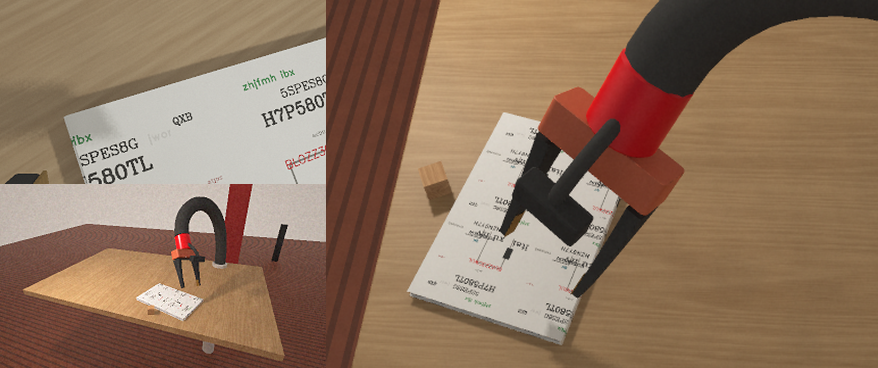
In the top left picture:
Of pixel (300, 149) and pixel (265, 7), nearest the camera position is pixel (300, 149).
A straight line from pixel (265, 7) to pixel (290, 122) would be 65 millimeters long.
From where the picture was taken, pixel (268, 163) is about 170 millimeters away.
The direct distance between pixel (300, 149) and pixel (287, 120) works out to 15 millimeters.
